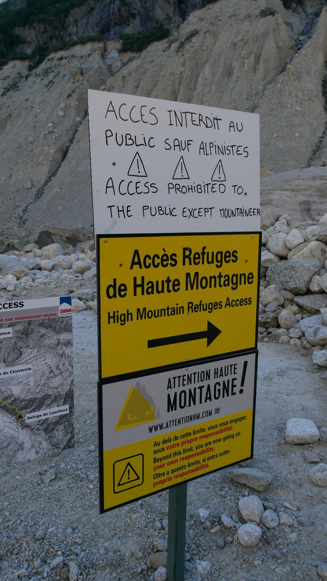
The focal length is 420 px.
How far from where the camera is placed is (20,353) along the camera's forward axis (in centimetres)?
223

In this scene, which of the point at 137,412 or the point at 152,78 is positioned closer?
the point at 137,412

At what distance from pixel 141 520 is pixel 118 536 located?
176 mm

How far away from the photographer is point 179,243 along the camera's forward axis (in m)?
1.80

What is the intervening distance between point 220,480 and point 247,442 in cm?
92

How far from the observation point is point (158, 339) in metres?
1.80

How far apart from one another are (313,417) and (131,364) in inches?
98.1

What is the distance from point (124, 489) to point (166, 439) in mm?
271

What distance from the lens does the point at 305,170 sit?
12789 millimetres

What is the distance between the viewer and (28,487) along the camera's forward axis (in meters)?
2.81

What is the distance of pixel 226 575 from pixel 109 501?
873 millimetres

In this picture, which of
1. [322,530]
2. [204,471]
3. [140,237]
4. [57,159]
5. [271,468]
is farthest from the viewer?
[57,159]

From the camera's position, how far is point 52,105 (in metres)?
26.7

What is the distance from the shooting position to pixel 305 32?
23.9 meters

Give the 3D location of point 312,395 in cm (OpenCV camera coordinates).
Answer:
(141, 100, 401)

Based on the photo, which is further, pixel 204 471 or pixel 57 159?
pixel 57 159

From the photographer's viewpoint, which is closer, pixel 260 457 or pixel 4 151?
pixel 260 457

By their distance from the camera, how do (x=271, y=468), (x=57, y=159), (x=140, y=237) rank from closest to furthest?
(x=140, y=237)
(x=271, y=468)
(x=57, y=159)

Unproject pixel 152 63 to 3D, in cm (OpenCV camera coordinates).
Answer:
(-68, -1387, 2594)

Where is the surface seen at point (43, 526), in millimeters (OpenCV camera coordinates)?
(-699, 1374, 2469)

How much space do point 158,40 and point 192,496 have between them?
3001 centimetres

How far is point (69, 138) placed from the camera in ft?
84.3

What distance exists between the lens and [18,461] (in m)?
2.30
